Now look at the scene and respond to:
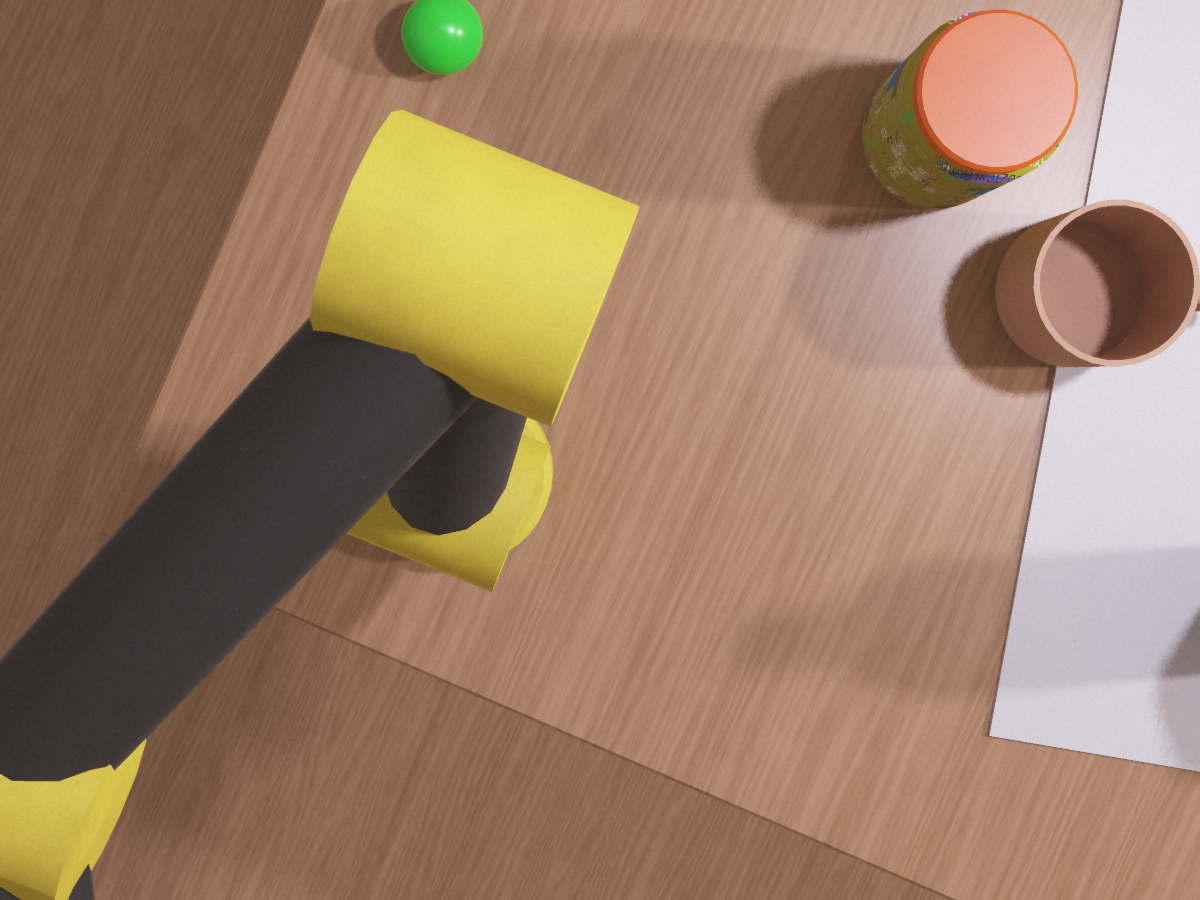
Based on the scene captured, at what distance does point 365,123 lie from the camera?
936 millimetres

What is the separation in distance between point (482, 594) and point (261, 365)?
17.3cm

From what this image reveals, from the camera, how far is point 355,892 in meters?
1.70

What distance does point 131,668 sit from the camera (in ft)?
1.87

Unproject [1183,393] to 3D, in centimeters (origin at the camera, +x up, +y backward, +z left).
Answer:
(3.1, -94.0, -31.7)

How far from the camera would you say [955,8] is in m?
0.93

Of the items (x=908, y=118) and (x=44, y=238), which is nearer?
(x=908, y=118)

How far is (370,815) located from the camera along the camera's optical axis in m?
1.69

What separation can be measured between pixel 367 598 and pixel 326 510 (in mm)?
408

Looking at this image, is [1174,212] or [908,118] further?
[1174,212]

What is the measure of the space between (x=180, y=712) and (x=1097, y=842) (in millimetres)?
1005

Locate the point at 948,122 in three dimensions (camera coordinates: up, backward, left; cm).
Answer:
(15.0, -79.0, -15.9)

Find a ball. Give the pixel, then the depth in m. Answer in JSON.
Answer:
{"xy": [442, 35], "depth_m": 0.892}

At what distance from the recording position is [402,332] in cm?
51.0

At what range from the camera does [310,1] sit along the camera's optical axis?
1.66m

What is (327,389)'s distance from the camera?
0.53 meters

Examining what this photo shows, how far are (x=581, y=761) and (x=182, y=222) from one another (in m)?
0.65

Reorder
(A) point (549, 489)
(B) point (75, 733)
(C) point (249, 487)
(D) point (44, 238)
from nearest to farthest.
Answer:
1. (C) point (249, 487)
2. (B) point (75, 733)
3. (A) point (549, 489)
4. (D) point (44, 238)
